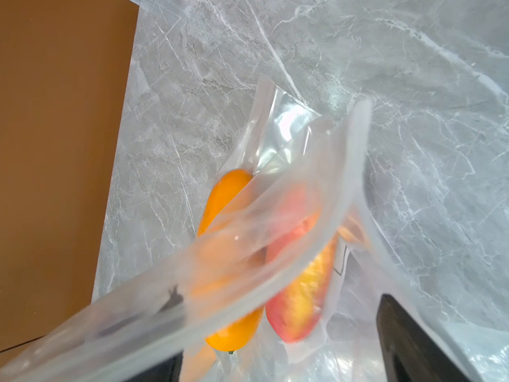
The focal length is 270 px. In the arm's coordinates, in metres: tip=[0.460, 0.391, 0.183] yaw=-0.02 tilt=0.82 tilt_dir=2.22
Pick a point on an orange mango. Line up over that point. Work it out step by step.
Orange mango: at (227, 212)
Where the gripper would land: (389, 246)
Gap right in the image ≈ -0.151 m
Gap up in the image ≈ 0.023 m
Image right, in the arm's axes = (cos(yaw), sin(yaw)) = (cos(-0.02), sin(-0.02)) = (1.000, -0.020)
Image up, in the arm's axes = (-sin(yaw), cos(yaw)) = (0.020, 1.000)
Move = gap right × image right + gap up × image up = -0.151 × (1.000, -0.020) + 0.023 × (0.020, 1.000) = (-0.151, 0.026) m
Target = tip + move = (0.460, 0.391) + (-0.151, 0.026) = (0.309, 0.417) m
Distance to move = √((-0.151)² + 0.026²) = 0.153 m
Lined up to begin with (within 0.02 m)? 0.153 ≥ 0.02, so no
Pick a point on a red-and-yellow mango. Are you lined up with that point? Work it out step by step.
Red-and-yellow mango: at (301, 296)
Where the gripper would land: (389, 246)
Gap right in the image ≈ -0.059 m
Gap up in the image ≈ -0.036 m
Image right, in the arm's axes = (cos(yaw), sin(yaw)) = (cos(-0.02), sin(-0.02)) = (1.000, -0.020)
Image up, in the arm's axes = (-sin(yaw), cos(yaw)) = (0.020, 1.000)
Move = gap right × image right + gap up × image up = -0.059 × (1.000, -0.020) + (-0.036) × (0.020, 1.000) = (-0.060, -0.035) m
Target = tip + move = (0.460, 0.391) + (-0.060, -0.035) = (0.400, 0.356) m
Distance to move = √((-0.060)² + (-0.035)²) = 0.069 m
Lined up (within 0.02 m)? 0.069 ≥ 0.02, so no
